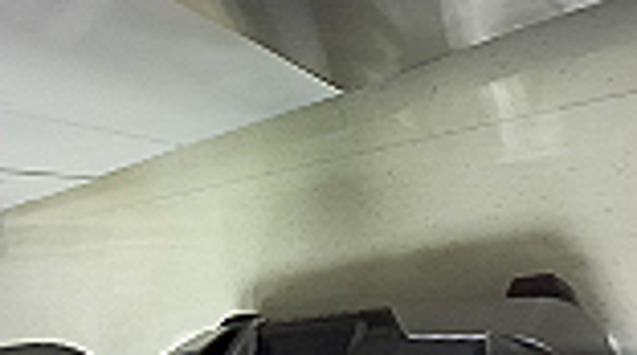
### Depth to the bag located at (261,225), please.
I can't find the bag in this picture.

### The pale speckled floor located at (402,210) is how far from the camera?
It's about 70.3 cm away.

